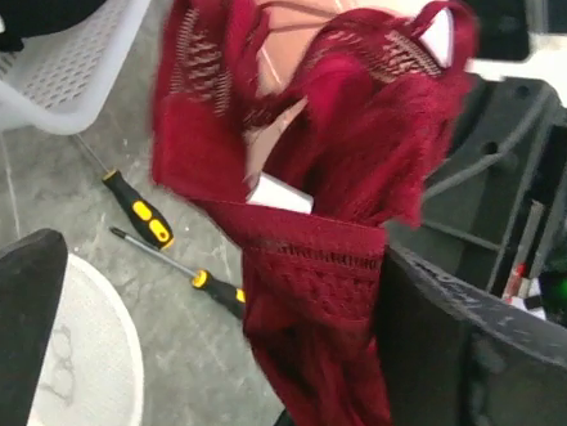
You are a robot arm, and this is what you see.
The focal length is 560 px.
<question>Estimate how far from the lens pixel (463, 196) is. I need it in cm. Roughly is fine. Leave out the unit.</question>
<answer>25</answer>
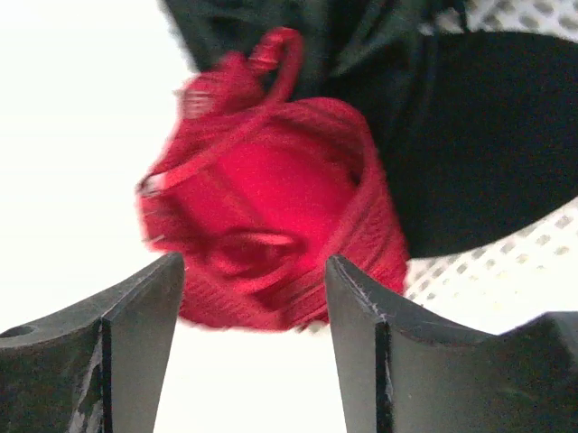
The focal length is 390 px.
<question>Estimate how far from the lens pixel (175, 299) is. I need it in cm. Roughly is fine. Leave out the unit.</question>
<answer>14</answer>
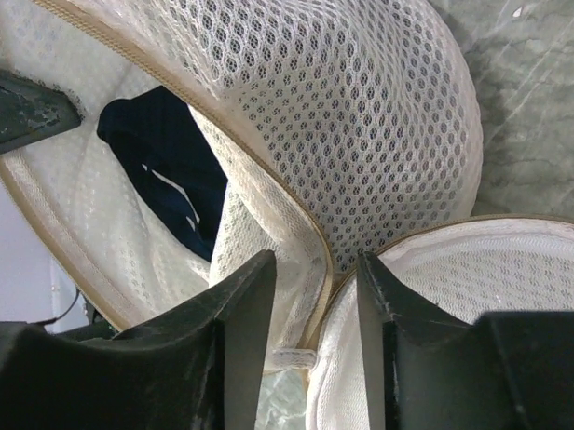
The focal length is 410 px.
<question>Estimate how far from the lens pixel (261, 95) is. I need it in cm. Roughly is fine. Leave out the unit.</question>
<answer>11</answer>
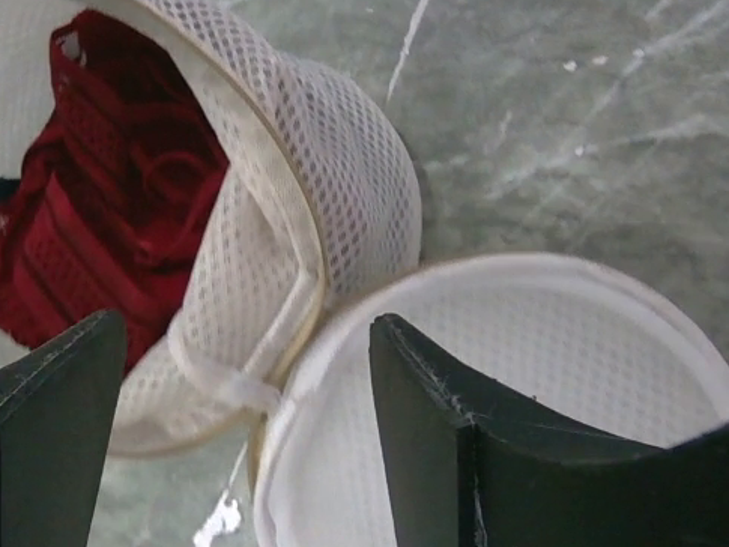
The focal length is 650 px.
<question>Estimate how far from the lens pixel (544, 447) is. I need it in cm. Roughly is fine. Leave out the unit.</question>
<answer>7</answer>
